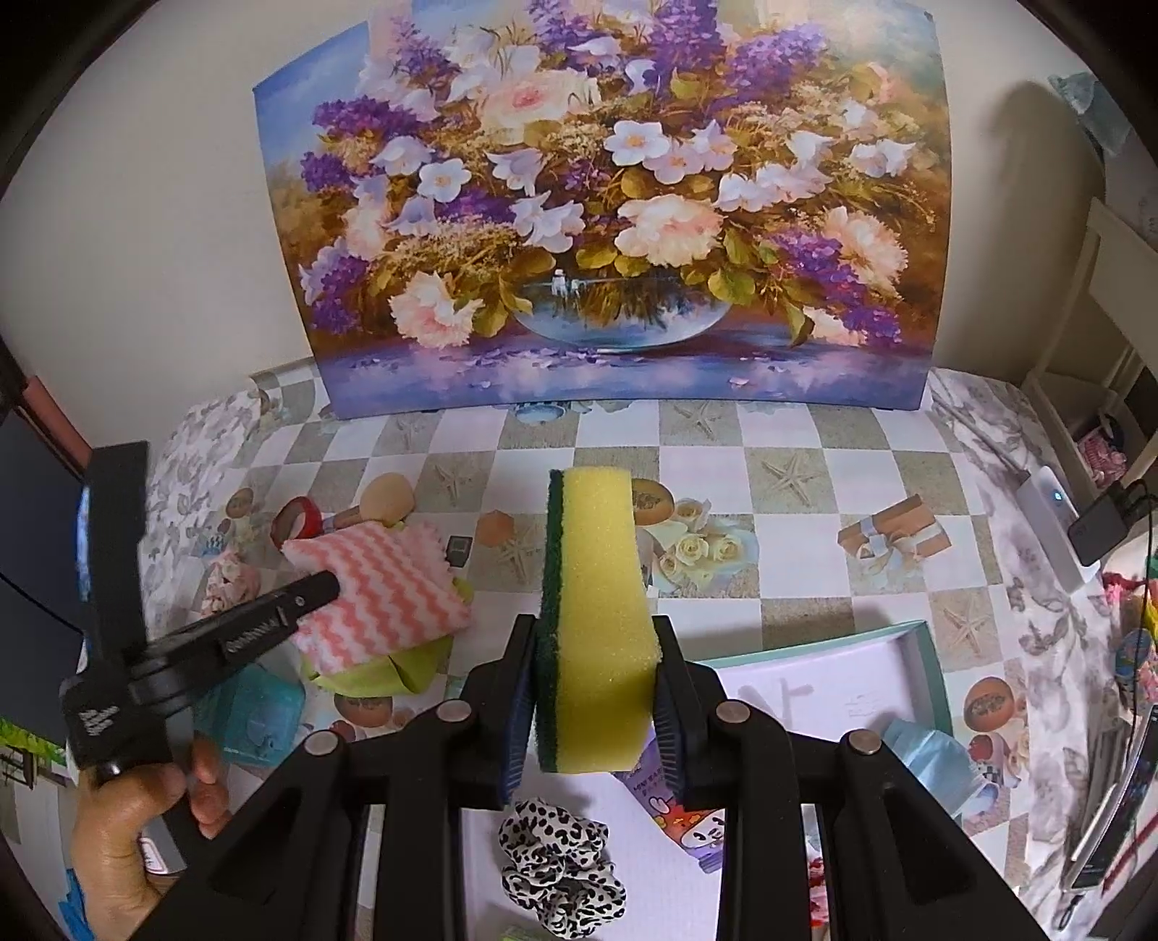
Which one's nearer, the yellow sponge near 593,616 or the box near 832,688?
yellow sponge
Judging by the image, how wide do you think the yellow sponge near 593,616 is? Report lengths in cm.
2.7
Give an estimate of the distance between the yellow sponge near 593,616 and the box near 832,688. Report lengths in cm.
20.9
